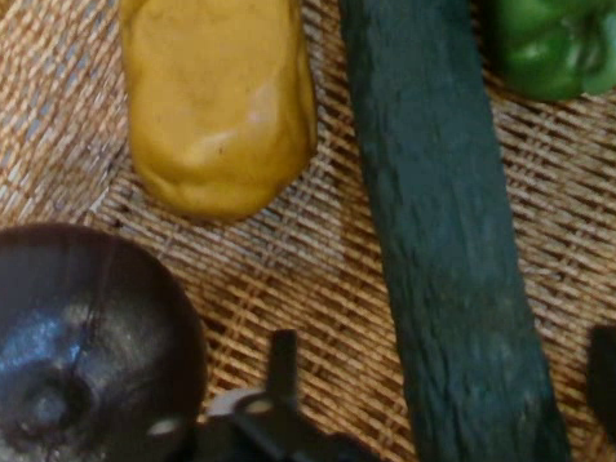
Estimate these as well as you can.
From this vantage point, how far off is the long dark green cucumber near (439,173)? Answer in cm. The long dark green cucumber near (439,173) sits about 20.1 centimetres away.
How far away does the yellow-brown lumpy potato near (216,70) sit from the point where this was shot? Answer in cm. 22.1 centimetres.
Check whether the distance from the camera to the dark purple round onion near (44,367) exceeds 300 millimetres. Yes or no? No.
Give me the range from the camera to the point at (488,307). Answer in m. Approximately 0.192 metres.
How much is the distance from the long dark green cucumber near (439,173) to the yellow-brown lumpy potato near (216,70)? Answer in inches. 2.8 inches
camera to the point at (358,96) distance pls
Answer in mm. Depth: 218 millimetres.
